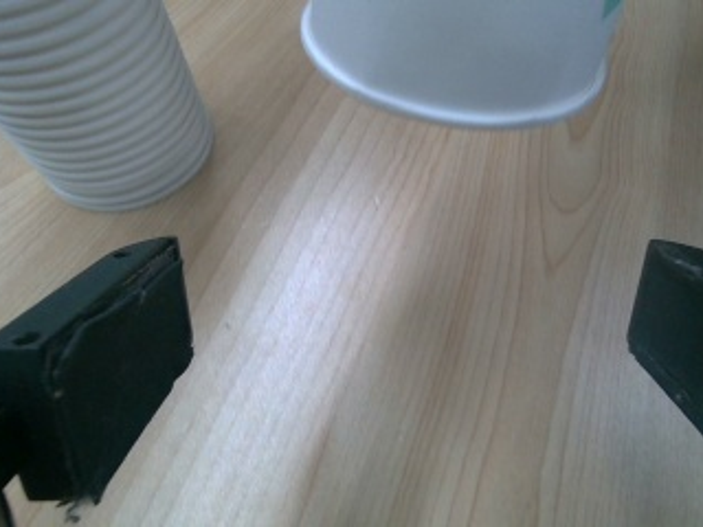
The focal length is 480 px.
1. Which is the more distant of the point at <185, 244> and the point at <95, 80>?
The point at <185, 244>.
